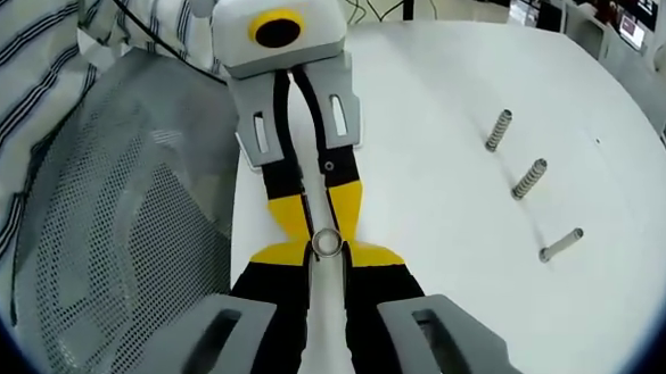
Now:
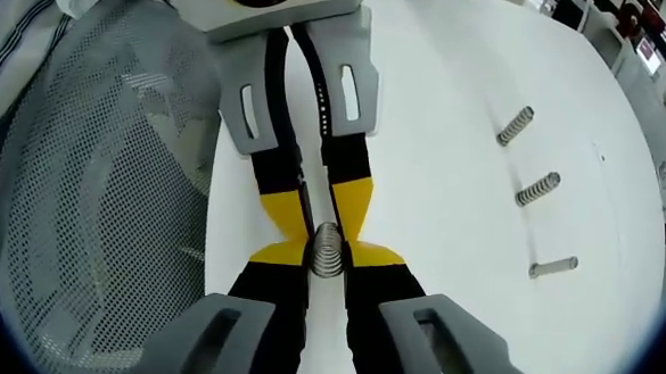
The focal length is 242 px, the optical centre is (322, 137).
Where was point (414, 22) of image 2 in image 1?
[397, 57]
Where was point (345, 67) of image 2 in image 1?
[333, 97]
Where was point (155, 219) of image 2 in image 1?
[176, 244]
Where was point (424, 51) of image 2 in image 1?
[408, 82]
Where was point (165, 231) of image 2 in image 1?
[186, 255]
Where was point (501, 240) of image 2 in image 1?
[503, 232]
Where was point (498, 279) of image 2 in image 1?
[507, 267]
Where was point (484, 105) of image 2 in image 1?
[468, 118]
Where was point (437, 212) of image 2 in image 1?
[435, 214]
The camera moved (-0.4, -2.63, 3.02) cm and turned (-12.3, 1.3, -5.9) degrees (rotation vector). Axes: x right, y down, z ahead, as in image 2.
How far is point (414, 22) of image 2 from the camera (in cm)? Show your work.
In image 1: (397, 57)
Lens distortion: too large to triangulate
Depth ≈ 33.7 cm
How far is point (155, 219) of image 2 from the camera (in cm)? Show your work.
In image 1: (176, 244)
Lens distortion: too large to triangulate
Depth ≈ 16.8 cm
